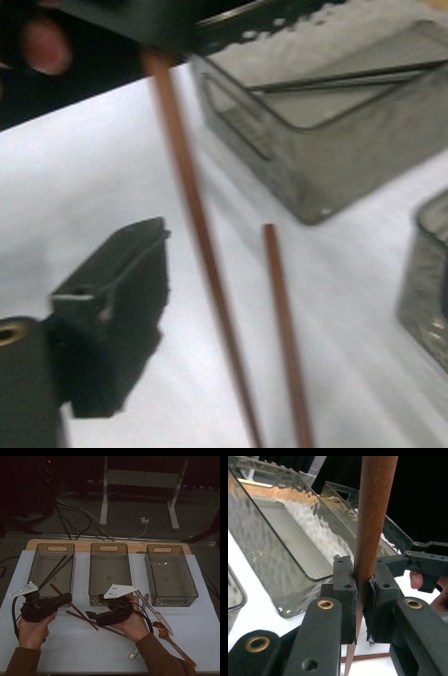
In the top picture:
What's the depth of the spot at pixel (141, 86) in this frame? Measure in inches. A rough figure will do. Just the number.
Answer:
16
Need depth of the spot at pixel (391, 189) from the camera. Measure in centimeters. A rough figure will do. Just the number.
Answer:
26
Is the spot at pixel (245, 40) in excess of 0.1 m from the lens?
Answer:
Yep
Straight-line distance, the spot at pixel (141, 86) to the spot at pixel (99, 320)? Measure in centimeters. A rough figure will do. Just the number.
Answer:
37
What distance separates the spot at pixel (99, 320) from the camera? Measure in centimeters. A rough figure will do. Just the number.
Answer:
7
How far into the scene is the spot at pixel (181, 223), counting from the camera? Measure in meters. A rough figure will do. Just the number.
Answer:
0.28
